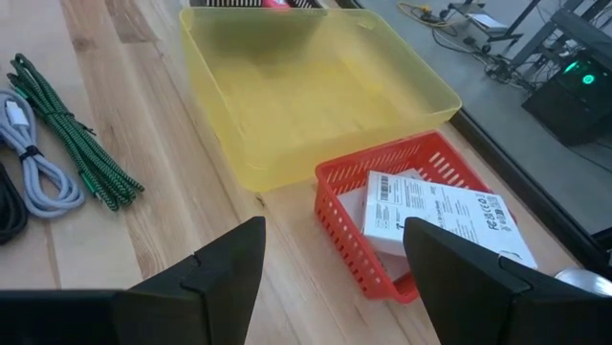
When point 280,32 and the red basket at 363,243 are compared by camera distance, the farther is point 280,32.
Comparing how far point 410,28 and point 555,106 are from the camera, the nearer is point 555,106.
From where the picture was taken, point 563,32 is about 231cm away.
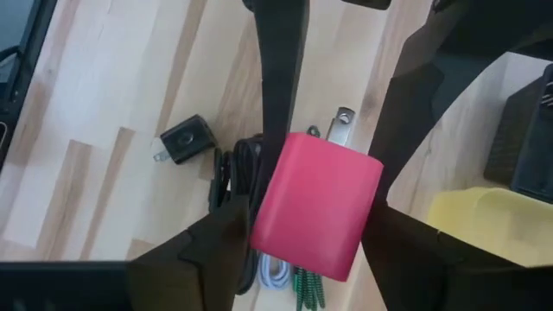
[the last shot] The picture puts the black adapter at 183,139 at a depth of 24cm.
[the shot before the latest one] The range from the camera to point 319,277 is 25cm.
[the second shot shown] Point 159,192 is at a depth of 28cm.
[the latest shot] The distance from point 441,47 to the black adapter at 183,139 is 21cm.
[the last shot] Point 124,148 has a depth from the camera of 28cm.
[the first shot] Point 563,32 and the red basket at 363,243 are 304cm apart.
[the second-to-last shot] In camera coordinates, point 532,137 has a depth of 219cm.
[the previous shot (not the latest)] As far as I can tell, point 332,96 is 39cm from the camera.
